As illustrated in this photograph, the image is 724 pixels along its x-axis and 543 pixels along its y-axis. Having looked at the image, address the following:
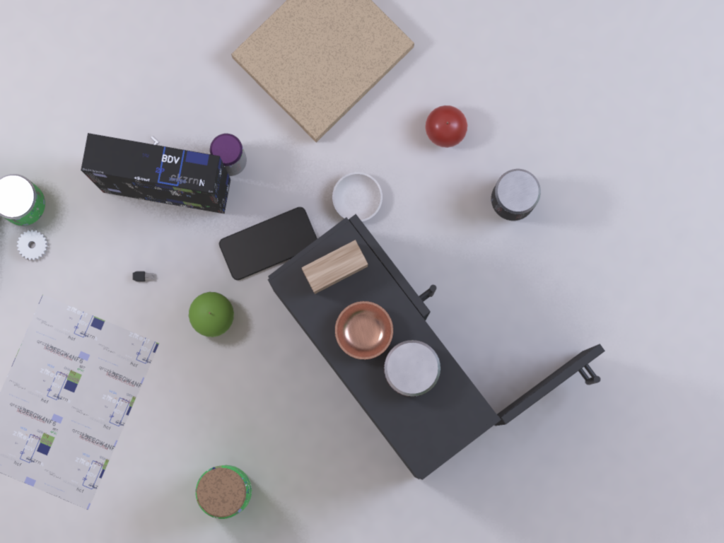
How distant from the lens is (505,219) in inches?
138.48

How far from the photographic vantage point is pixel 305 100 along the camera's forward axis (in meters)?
3.50

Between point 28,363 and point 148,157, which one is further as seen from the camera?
point 28,363

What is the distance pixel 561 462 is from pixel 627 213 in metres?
0.43

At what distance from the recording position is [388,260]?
10.687 ft

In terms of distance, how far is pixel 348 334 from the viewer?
3.24 metres

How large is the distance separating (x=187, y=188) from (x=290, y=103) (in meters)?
0.34

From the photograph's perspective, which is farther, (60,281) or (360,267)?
(60,281)

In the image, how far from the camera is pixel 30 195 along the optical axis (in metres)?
3.41

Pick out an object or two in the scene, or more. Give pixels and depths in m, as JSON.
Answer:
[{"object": "bowl", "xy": [363, 330], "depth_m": 3.244}, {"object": "box", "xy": [322, 57], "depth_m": 3.503}]

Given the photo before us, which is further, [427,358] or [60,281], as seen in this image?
[60,281]

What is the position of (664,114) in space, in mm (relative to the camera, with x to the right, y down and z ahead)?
(504, -261, 3537)

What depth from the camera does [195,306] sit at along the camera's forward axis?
3.45 meters

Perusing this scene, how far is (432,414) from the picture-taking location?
323.8 cm

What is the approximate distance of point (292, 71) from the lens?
350.1 centimetres

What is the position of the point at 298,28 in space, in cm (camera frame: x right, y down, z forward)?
(-10.6, -40.2, 350.7)

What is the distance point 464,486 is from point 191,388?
47.8 cm

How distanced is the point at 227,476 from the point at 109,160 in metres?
0.54
